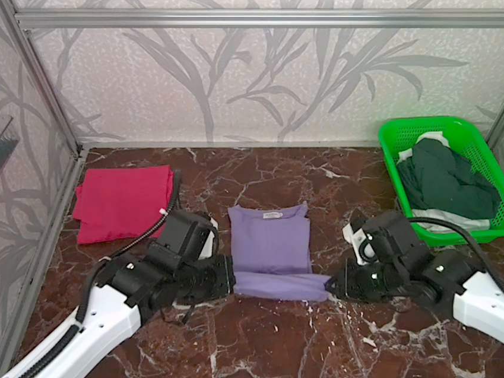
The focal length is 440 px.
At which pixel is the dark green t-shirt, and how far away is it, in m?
(435, 172), 1.024 m
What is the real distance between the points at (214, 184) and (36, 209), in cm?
44.6
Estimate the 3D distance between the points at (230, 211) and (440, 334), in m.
0.535
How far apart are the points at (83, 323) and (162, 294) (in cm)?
9.9
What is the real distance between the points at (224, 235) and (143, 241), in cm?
45.3
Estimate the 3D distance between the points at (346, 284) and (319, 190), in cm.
46.7
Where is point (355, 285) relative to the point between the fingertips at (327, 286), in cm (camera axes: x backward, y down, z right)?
9.6, -2.3, 3.2
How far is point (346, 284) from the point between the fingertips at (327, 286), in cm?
10.9
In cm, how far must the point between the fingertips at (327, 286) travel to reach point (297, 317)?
15.1
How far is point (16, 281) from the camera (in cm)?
100.9
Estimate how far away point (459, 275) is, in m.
0.566
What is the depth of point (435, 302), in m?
0.572
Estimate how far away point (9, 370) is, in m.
0.440
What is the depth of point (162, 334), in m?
0.896
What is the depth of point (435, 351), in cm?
87.5
